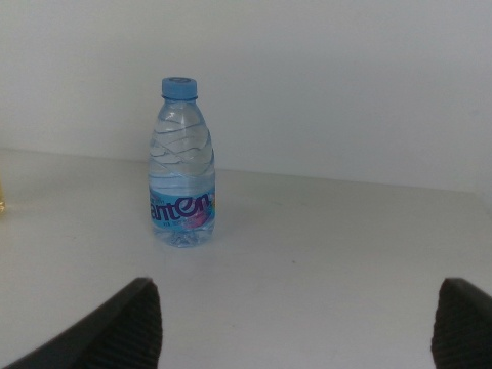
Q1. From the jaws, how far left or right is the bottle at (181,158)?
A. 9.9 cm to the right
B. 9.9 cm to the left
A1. B

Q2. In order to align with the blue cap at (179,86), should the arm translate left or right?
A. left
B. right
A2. A

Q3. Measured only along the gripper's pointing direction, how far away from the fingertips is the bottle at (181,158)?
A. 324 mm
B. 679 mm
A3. A

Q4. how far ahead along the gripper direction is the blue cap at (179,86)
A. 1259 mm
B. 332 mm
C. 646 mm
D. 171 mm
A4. B

